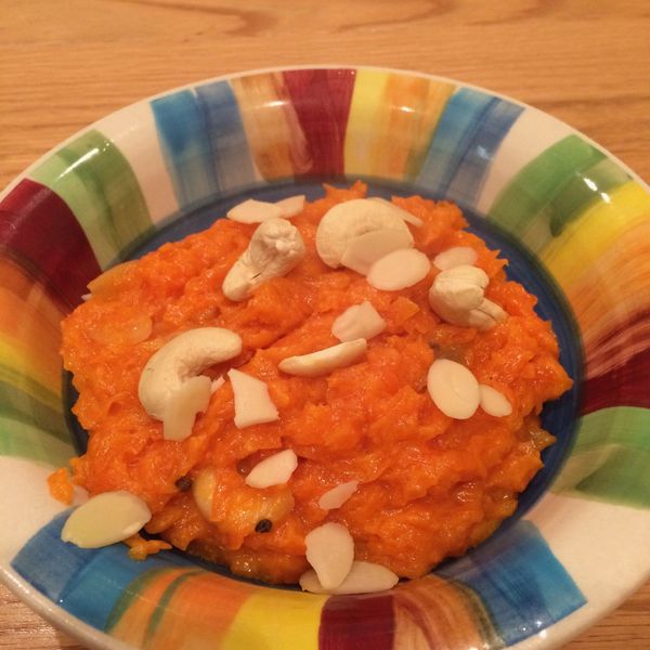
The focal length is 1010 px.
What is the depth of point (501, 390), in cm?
22.2
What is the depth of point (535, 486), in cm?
22.2
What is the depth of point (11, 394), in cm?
21.6
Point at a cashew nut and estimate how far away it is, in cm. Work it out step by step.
Position in the image: (183, 364)
Edge pixels: (140, 398), (229, 329)
Apparent size = √((229 - 140)² + (398 - 329)²) = 113 px
Actual size ≈ 2.4 cm
Depth = focal length × actual size / apparent size = 1010 × 2.4 / 113 = 21.5 cm
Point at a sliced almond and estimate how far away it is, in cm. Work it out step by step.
Position in the image: (354, 580)
Edge pixels: (300, 584), (397, 576)
Apparent size = √((397 - 300)² + (584 - 576)²) = 97 px
Actual size ≈ 2.0 cm
Depth = focal length × actual size / apparent size = 1010 × 2.0 / 97 = 20.8 cm
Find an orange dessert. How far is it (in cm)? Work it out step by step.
Position in the image: (317, 413)
Edge pixels: (79, 391), (569, 387)
Apparent size = √((569 - 79)² + (391 - 387)²) = 490 px
Actual size ≈ 10.6 cm
Depth = focal length × actual size / apparent size = 1010 × 10.6 / 490 = 21.8 cm
